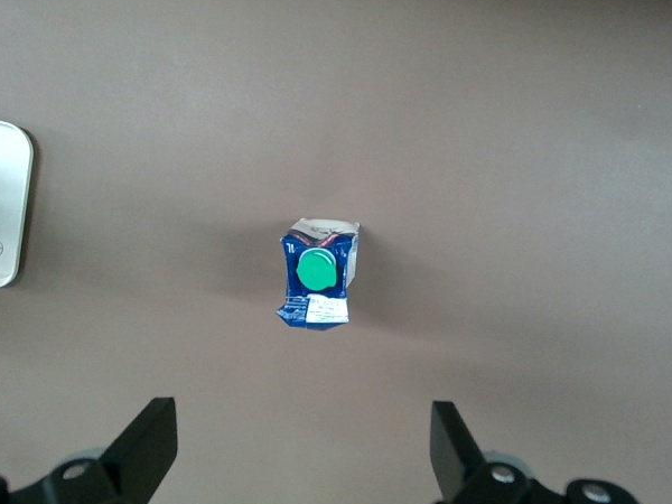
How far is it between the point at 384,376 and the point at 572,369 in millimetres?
242

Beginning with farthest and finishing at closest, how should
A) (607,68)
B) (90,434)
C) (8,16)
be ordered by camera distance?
(90,434) → (8,16) → (607,68)

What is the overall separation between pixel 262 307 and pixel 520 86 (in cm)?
41.6

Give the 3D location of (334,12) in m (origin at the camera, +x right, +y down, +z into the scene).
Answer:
(-0.002, -0.282, 0.509)

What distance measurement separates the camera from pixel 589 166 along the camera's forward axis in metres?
0.52

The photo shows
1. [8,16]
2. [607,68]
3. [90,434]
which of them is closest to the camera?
[607,68]

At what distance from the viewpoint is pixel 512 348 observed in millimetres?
555

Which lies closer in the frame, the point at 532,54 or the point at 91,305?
the point at 532,54

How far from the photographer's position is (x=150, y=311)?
0.58m

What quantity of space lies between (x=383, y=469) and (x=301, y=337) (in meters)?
0.22

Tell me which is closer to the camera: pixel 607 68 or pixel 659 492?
pixel 607 68

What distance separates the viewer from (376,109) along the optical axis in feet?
1.71

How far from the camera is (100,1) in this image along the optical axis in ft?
1.73

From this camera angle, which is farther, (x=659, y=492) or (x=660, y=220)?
(x=659, y=492)

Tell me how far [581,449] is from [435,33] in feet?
1.85

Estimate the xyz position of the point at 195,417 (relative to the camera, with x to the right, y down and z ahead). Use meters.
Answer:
(-0.196, 0.231, 0.601)

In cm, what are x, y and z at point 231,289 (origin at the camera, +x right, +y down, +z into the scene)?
(-13.8, 4.9, 56.9)

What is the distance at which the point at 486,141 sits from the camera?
1.703 feet

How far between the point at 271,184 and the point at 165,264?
179 mm

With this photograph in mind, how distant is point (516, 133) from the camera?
0.52 meters

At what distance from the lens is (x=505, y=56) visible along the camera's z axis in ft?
1.65

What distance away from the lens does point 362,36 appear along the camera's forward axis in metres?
0.51

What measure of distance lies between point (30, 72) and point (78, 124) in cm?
8.7
